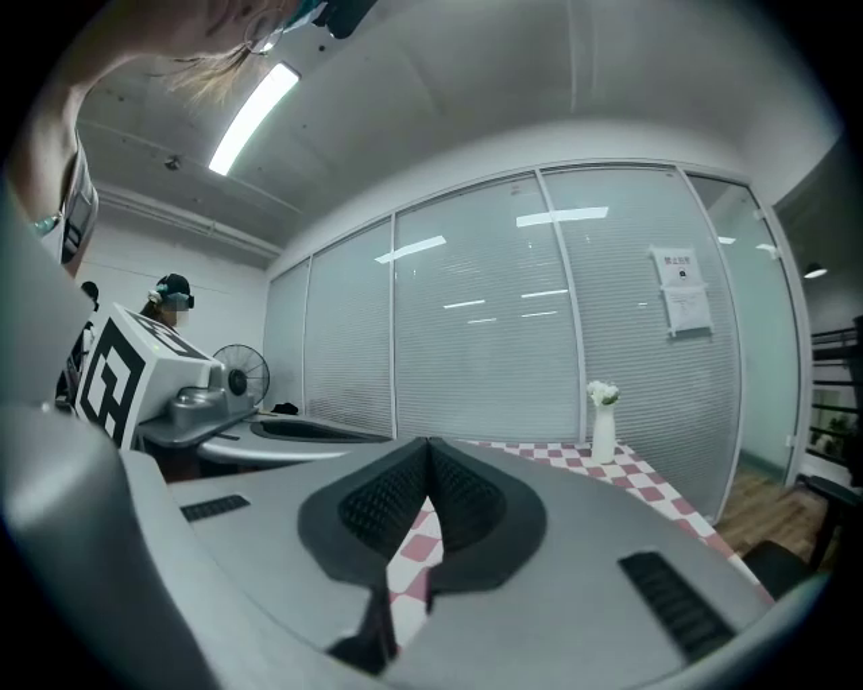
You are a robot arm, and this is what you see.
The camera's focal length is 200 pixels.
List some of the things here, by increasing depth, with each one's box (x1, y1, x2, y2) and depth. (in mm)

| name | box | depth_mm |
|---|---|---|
| white flower vase | [592, 404, 616, 465] | 597 |
| fluorescent ceiling light | [516, 208, 608, 228] | 900 |

